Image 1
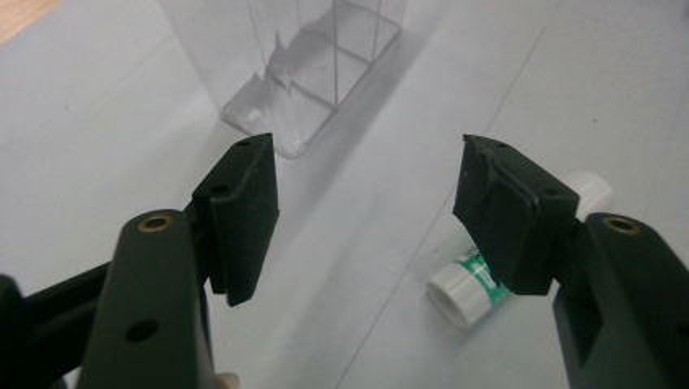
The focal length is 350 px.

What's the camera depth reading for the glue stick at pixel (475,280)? approx. 14.7 centimeters
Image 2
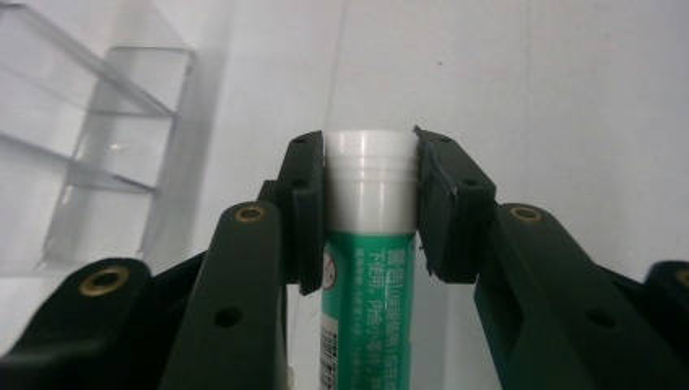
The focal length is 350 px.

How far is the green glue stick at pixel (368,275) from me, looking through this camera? approx. 8.8 centimeters
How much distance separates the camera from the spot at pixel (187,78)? approx. 19.5 centimeters
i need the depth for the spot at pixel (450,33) approx. 17.5 centimeters
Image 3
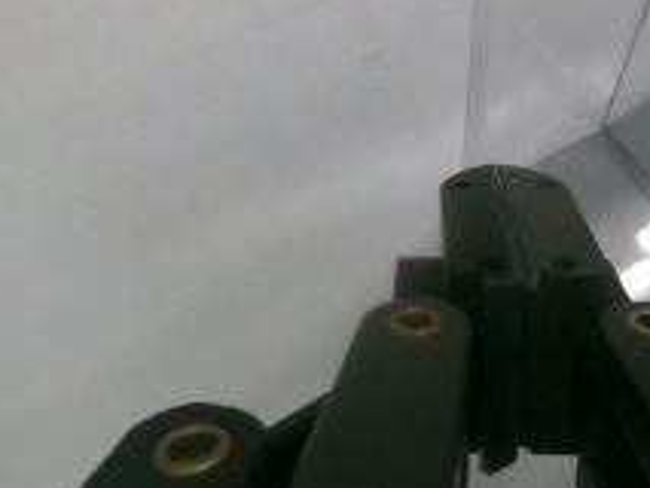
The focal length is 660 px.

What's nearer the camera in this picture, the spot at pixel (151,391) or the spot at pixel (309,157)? the spot at pixel (151,391)
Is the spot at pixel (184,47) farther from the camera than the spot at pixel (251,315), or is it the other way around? the spot at pixel (184,47)
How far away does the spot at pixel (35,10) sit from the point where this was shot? approx. 18.4 centimeters
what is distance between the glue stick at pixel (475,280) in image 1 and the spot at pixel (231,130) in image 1 approx. 15.5 centimeters
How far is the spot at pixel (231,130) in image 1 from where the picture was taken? approx. 20.9 centimeters
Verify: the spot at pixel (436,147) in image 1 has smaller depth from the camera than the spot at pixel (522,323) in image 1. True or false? false
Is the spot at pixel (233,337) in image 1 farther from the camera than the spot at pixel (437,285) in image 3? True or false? true
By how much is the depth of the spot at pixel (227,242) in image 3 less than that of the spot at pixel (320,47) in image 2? 4.1 centimeters
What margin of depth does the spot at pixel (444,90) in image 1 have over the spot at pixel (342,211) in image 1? approx. 3.3 centimeters
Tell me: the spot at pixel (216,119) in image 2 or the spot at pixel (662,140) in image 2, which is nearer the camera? the spot at pixel (662,140) in image 2
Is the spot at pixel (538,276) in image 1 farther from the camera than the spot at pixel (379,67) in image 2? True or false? false
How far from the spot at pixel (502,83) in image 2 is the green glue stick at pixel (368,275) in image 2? approx. 12.5 centimeters
